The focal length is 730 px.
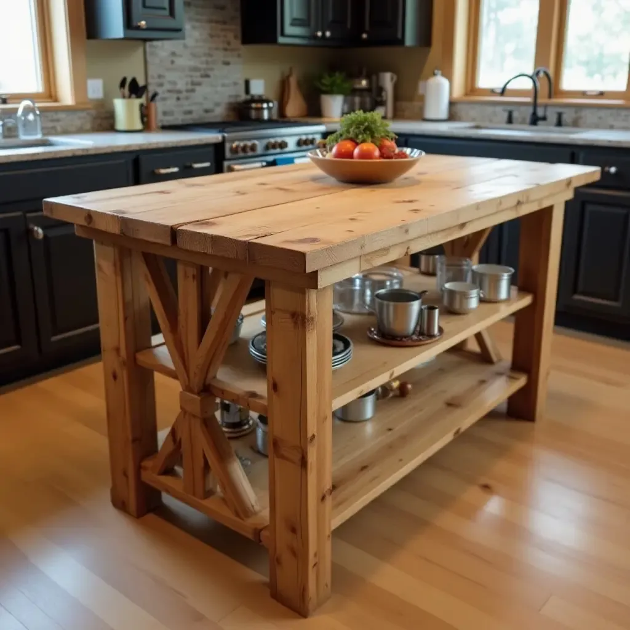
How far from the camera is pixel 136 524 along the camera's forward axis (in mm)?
2045

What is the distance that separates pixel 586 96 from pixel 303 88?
5.68 ft

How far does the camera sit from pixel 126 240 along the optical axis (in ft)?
5.89

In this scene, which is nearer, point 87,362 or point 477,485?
point 477,485

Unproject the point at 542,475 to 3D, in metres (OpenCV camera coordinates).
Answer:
(0.72, 0.51, 2.29)

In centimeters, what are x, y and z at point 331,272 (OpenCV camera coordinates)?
(3, -9, 147)

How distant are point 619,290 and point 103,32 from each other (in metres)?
2.68

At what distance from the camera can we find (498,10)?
167 inches

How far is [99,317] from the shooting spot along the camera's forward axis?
6.37 feet

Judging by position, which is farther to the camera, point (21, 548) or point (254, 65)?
point (254, 65)

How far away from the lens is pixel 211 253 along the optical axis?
151 cm

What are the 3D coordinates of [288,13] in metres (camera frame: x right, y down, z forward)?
(-0.14, -1.65, 3.99)

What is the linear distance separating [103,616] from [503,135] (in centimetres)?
279

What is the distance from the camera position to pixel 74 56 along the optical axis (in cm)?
346

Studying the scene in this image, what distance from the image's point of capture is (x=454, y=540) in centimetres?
198

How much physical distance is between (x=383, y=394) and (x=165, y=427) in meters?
0.79

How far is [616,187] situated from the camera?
325cm

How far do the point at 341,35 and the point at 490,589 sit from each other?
3.46 meters

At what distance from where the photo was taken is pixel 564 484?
224 cm

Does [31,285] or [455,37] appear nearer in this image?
[31,285]

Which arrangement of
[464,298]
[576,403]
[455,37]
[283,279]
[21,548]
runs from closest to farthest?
[283,279] → [21,548] → [464,298] → [576,403] → [455,37]

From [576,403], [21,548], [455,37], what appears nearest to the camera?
[21,548]

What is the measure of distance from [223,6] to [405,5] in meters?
1.04
